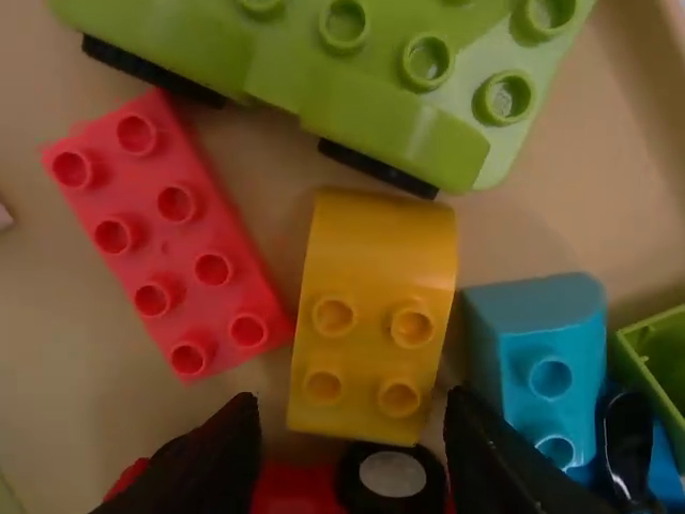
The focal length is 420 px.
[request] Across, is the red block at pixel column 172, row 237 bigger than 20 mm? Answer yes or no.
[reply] yes
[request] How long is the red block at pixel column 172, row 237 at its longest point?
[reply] about 63 mm
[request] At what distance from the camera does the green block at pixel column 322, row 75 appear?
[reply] about 75 mm
